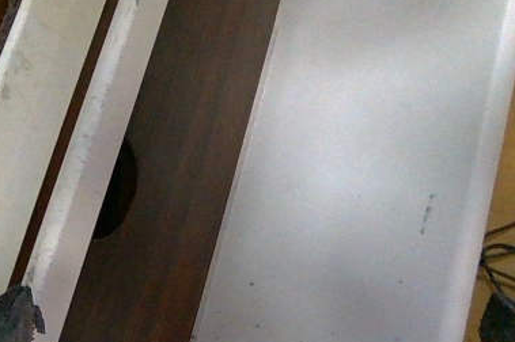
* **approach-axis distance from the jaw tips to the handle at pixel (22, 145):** 0.061m
